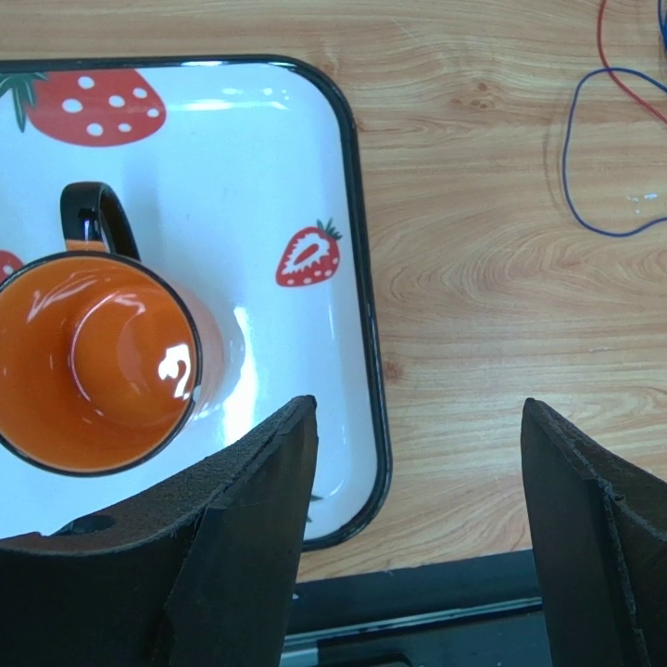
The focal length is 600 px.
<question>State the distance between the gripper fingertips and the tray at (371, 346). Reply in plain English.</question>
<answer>The fingertips are 18.5 cm from the tray at (371, 346).</answer>
